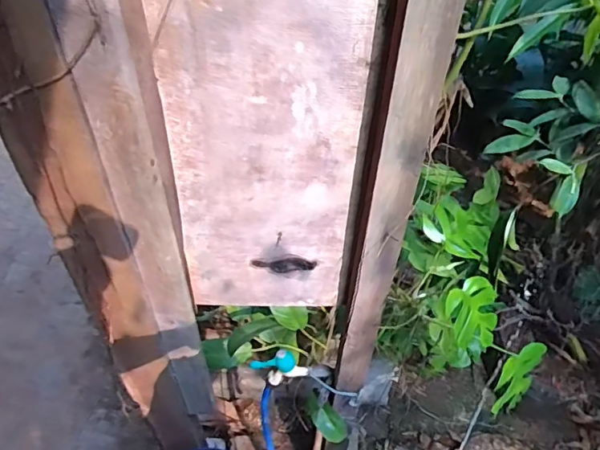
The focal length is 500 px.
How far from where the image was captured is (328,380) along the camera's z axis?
3.427 feet

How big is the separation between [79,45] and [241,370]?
1110mm

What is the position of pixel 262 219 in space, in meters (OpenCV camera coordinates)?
(-0.054, -0.008, 0.727)

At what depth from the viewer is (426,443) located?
1491 mm

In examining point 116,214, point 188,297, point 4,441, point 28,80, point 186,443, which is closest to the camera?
point 28,80

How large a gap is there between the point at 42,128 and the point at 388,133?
390 millimetres

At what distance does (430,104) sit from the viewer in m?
0.562

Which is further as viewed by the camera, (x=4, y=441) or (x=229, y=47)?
(x=4, y=441)

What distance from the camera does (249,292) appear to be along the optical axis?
0.854 metres

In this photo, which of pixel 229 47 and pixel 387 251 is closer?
pixel 229 47

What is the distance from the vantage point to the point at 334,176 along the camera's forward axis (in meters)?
0.687

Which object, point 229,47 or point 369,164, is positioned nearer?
point 229,47

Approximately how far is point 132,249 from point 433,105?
45.1 cm

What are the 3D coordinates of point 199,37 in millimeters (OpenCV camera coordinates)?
(-108, -202, 541)

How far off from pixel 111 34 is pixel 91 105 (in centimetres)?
9.2

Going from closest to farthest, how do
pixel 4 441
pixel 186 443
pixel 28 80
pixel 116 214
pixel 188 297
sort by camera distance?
pixel 28 80, pixel 116 214, pixel 188 297, pixel 186 443, pixel 4 441

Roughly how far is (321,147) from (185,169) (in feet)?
0.597

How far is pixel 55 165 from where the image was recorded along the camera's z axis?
59.5 centimetres

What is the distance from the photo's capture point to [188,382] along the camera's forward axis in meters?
0.988

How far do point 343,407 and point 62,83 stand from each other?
0.853 meters

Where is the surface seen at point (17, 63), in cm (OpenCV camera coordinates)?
(-27.9, -15.9, 49.6)

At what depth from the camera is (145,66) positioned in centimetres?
55.6

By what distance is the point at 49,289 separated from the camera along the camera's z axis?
1.654m
